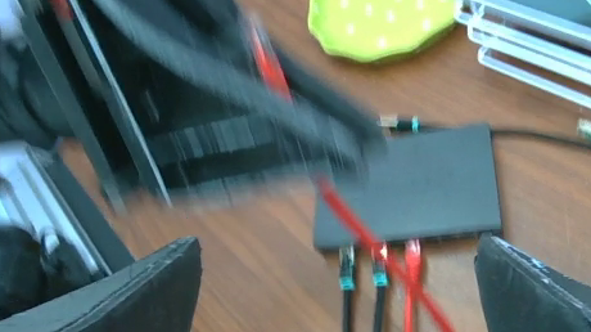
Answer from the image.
Q: Would the switch @ [420, 184] remain out ahead of the end effector after it moves 34 centimetres forward? Reply YES or NO.
A: NO.
Q: Compared with the jaws, is the switch @ [420, 184] on the left or the right?
A: Right.
